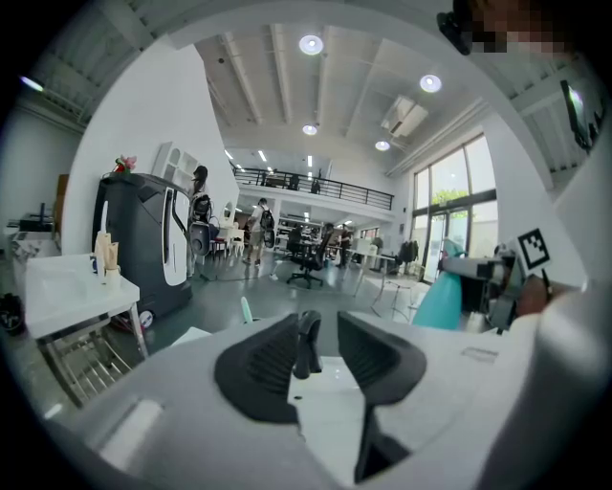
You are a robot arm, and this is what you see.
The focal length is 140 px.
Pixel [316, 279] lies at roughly 2.48 m from the camera.
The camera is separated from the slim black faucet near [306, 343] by 0.27 m.
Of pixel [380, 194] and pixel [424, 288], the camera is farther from pixel [380, 194].
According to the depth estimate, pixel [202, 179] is 1.62 m from the camera.
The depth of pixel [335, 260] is 5.01 m.
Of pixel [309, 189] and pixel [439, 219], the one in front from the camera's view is pixel [439, 219].
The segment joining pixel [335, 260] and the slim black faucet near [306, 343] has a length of 4.83 m.
